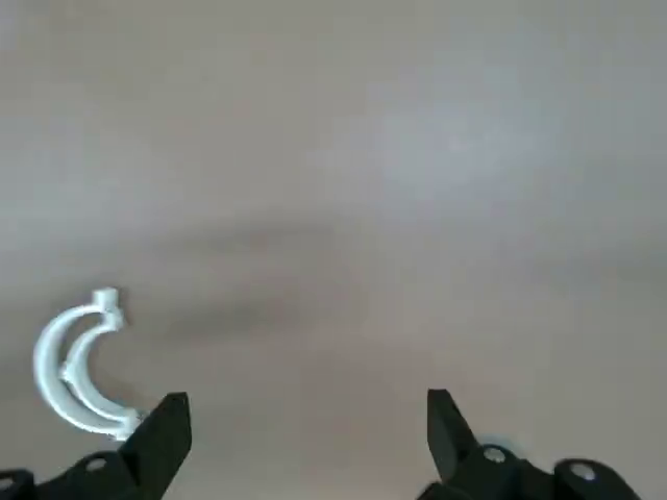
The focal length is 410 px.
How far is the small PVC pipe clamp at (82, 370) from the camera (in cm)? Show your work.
True size ≈ 15.9 cm
Edge pixels: (72, 309), (93, 432)
Apparent size = √((93 − 72)² + (432 − 309)²) = 125 px
Distance from the camera = focal length × true size / apparent size = 410 × 15.9 / 125 = 52.2 cm
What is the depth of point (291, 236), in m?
0.475
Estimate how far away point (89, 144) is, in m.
0.467
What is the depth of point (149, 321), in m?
0.492
